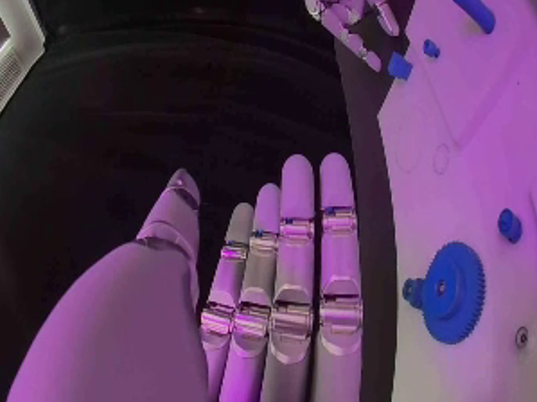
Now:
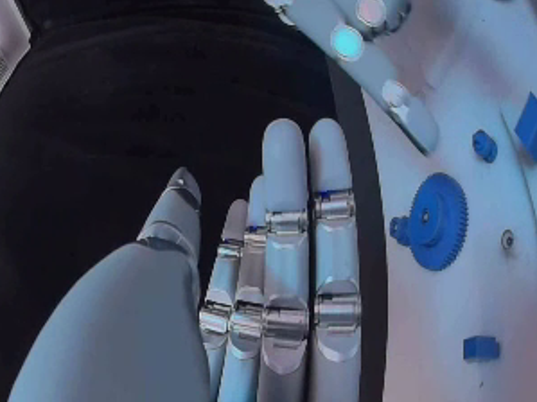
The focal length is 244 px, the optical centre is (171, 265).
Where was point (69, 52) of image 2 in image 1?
[83, 60]
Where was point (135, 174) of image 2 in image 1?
[143, 192]
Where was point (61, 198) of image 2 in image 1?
[69, 209]
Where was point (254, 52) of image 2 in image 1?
[268, 73]
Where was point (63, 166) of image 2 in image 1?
[72, 176]
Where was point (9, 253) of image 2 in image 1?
[14, 260]
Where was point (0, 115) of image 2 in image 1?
[12, 118]
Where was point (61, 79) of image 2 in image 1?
[74, 87]
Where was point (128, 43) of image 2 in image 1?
[142, 55]
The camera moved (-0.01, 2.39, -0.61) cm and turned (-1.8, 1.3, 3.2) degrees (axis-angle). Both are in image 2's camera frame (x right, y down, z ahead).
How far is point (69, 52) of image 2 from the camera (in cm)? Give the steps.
In image 1: (83, 60)
Lens distortion: too large to triangulate
Depth by eye: about 99.5 cm
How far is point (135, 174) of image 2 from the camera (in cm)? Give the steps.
In image 1: (143, 192)
Lens distortion: too large to triangulate
Depth by eye: about 65.4 cm
